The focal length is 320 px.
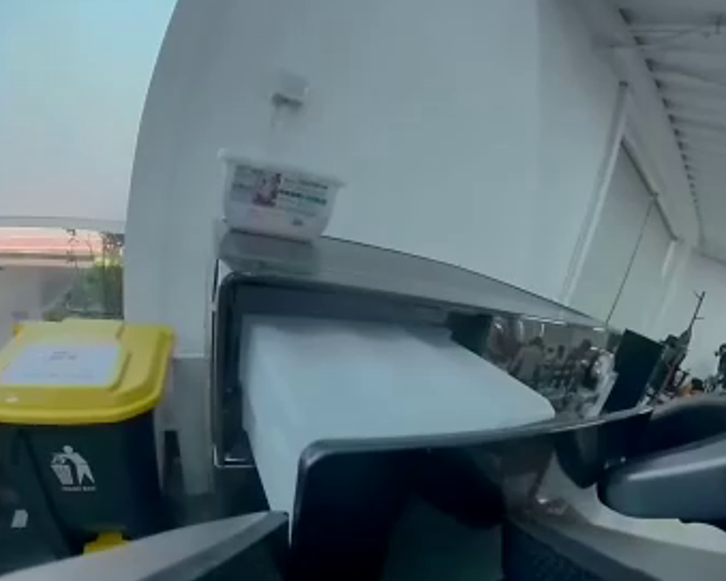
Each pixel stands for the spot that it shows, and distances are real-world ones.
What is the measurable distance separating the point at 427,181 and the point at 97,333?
1.126 metres

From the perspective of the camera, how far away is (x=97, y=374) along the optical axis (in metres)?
0.489

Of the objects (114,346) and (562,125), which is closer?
(114,346)

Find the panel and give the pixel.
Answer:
(397, 534)

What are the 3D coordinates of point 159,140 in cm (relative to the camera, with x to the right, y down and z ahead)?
(-51.9, -40.0, 76.2)

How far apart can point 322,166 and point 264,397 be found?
0.980 m

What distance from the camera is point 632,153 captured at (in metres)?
2.269

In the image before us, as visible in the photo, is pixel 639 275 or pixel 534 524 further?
pixel 639 275

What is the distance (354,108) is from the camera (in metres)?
0.997

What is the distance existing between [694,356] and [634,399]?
303.4 cm

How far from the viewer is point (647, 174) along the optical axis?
2518mm

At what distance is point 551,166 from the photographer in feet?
5.074

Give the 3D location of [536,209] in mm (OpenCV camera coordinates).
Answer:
(897, -460, 1583)

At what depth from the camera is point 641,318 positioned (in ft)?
12.384

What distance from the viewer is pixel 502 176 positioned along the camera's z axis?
4.565 ft

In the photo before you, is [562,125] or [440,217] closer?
[440,217]

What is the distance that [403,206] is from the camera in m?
1.186

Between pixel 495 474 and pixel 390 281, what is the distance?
0.163m
